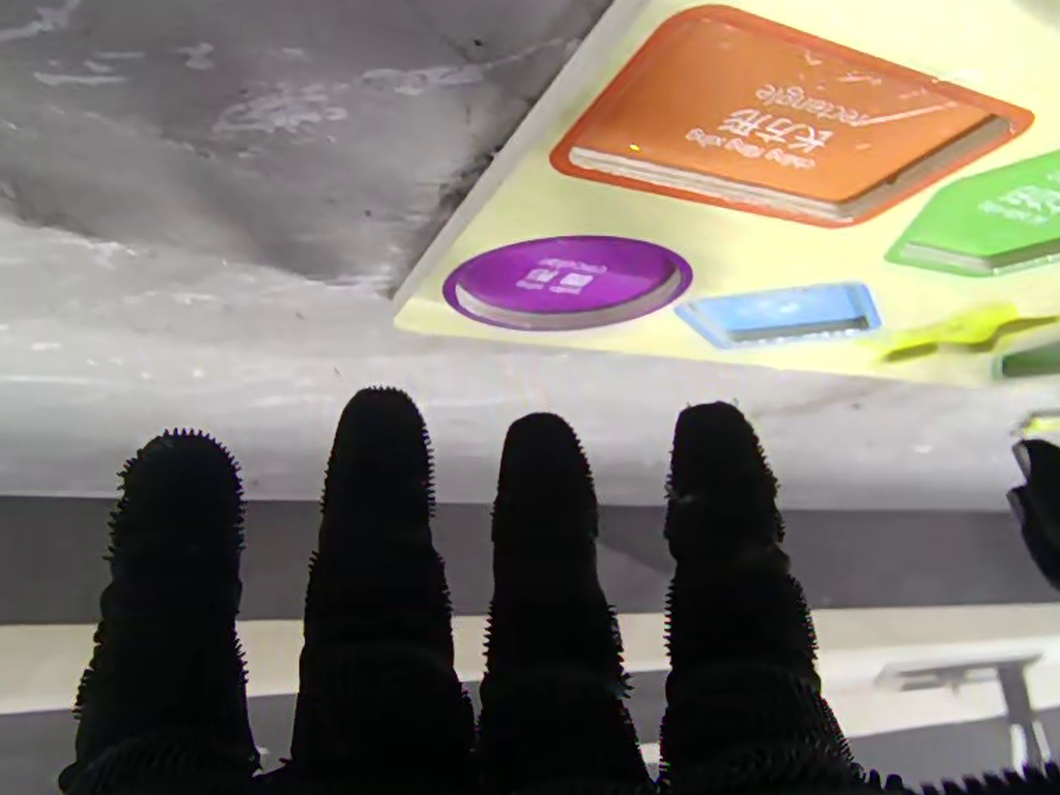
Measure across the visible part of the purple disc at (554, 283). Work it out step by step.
Actual span ≈ 5.0 cm
Edge pixels: (445, 283), (688, 283)
Span in the image = 688 - 445 = 243 px
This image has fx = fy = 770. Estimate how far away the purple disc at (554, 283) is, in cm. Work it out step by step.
Distance from the camera = focal length · actual span / span in the image = 770 · 5.0 / 243 = 15.8 cm
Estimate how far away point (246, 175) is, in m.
0.118
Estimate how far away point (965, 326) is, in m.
0.198
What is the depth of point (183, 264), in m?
0.148
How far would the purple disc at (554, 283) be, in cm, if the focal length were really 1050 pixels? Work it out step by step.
Distance from the camera = focal length · actual span / span in the image = 1050 · 5.0 / 243 = 21.6 cm
